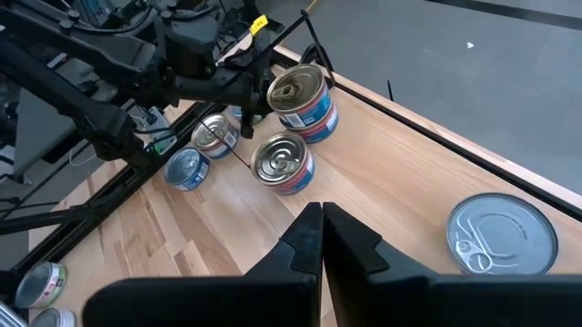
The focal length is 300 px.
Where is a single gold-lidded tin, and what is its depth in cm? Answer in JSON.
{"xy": [284, 163], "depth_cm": 40.7}
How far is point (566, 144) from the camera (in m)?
1.090
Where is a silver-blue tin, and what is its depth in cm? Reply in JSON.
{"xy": [503, 233], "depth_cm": 26.7}
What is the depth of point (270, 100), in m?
0.432
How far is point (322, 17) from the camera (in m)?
2.160
